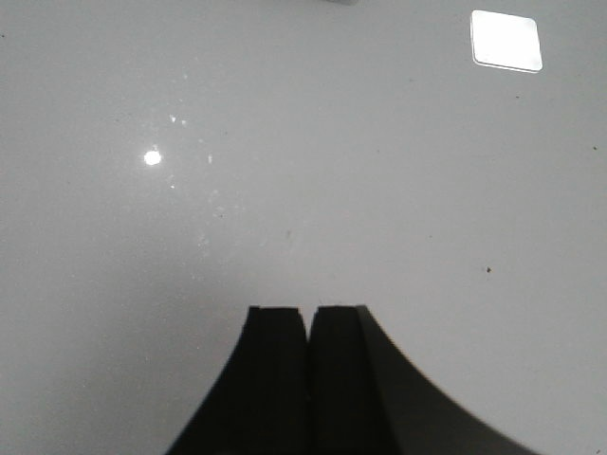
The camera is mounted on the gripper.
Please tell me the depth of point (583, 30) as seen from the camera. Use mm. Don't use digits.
Four hundred sixty-nine millimetres

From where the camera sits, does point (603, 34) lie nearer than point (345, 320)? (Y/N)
N

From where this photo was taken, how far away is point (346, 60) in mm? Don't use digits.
Four hundred nineteen millimetres

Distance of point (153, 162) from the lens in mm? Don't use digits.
Three hundred fifty-five millimetres

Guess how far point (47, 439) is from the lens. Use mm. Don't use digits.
Two hundred seventy-two millimetres

